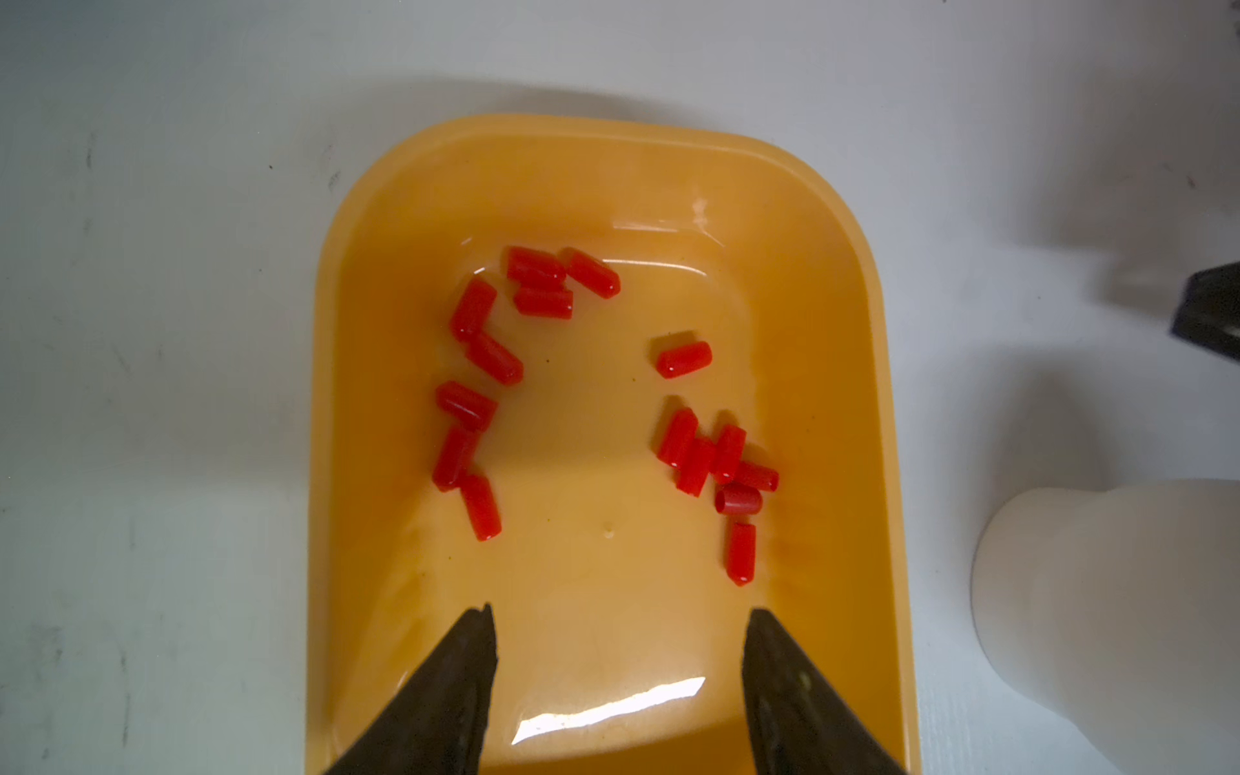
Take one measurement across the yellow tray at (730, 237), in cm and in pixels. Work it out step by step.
True size: about 16.7 cm
Edges: (312, 445), (894, 445)
Size in the image = 894 - 312 = 582 px
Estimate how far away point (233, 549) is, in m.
0.157
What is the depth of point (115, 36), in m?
0.164
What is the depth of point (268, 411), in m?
0.163
